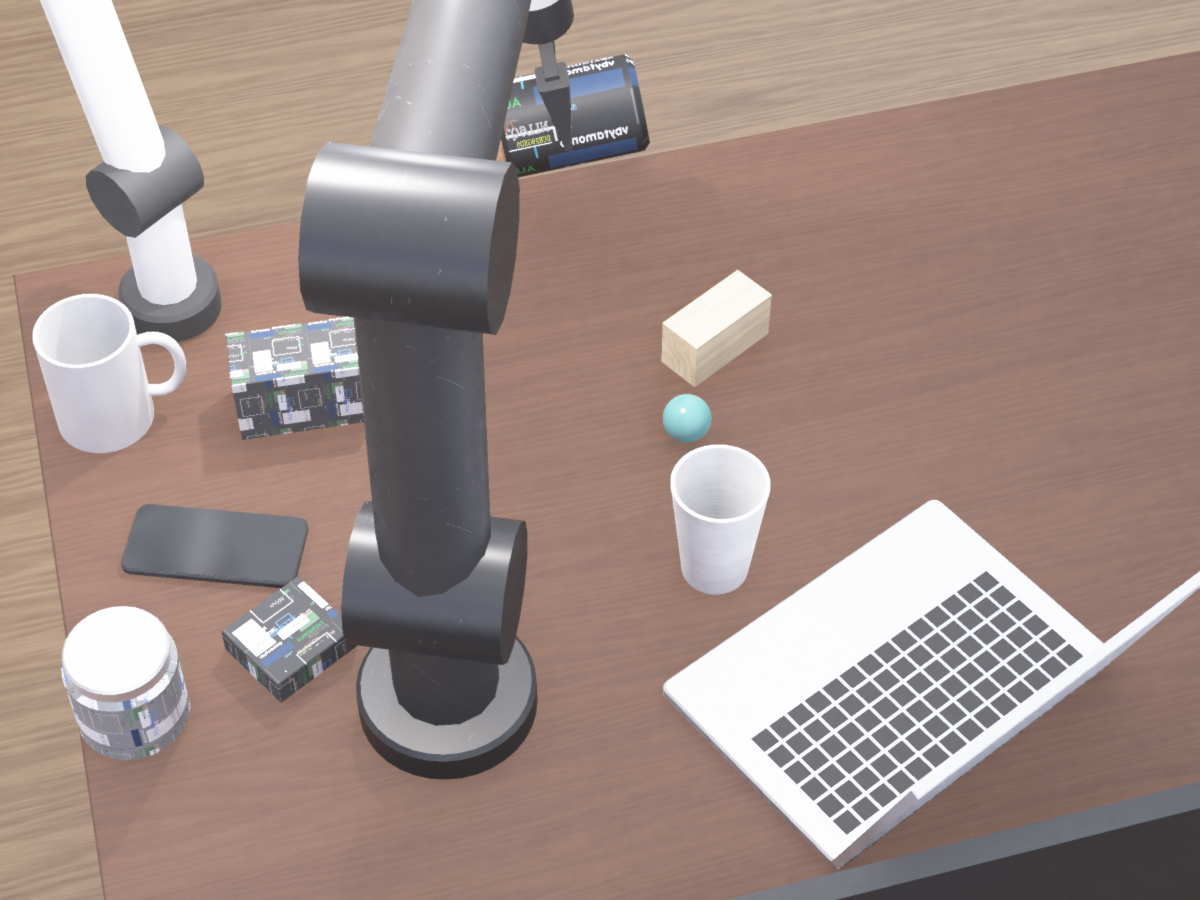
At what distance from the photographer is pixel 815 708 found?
176.4cm

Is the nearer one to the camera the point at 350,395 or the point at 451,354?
the point at 451,354

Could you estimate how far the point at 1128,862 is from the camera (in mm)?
1610

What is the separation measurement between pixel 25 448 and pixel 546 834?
56.77 inches

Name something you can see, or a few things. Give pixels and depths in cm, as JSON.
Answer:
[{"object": "phone", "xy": [215, 545], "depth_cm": 187.4}, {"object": "mug", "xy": [106, 387], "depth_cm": 188.9}]

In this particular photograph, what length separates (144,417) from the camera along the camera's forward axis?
1952 millimetres

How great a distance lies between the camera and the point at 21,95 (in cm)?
336.5

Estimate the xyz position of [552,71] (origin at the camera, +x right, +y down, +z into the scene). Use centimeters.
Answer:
(-4.0, -32.1, 186.8)

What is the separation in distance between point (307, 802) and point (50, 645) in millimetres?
1092

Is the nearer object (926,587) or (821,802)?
(821,802)

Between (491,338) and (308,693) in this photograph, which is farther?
(491,338)

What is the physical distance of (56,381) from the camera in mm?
1884

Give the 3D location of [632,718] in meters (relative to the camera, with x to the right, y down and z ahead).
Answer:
(0.026, 0.216, 1.773)

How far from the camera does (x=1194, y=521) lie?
1.90m

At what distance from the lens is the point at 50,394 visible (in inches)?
75.45

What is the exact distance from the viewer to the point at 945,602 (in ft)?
6.00

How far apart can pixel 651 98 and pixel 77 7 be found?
1659 millimetres

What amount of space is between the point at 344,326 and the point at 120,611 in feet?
1.17
